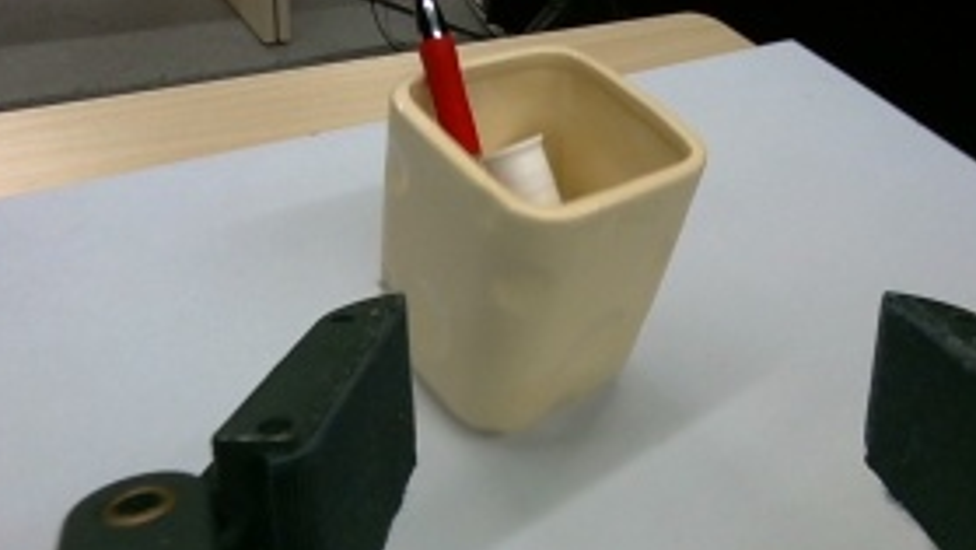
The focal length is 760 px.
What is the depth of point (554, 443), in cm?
29.1
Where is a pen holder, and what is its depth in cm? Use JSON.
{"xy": [526, 282], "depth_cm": 22.2}
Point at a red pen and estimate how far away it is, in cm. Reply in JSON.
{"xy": [439, 47], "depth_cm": 22.6}
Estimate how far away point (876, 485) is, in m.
0.308
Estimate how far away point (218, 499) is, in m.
0.069
